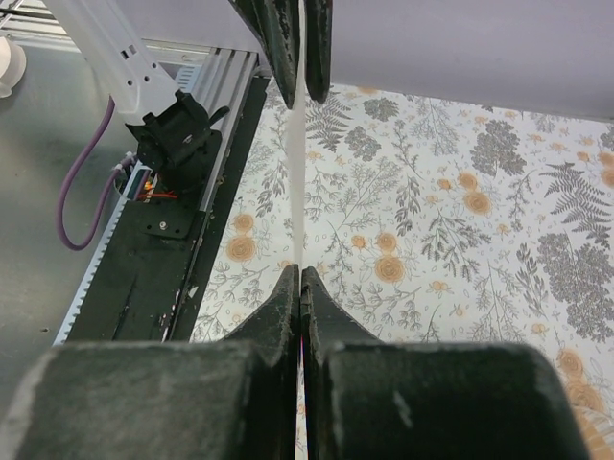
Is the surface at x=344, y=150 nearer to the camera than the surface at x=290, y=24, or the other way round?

surface at x=290, y=24

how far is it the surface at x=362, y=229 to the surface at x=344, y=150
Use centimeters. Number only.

14.5

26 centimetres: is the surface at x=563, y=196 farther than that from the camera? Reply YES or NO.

YES.

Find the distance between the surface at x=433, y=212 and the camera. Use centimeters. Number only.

55.1

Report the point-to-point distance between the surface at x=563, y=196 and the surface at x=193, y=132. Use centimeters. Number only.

55.0

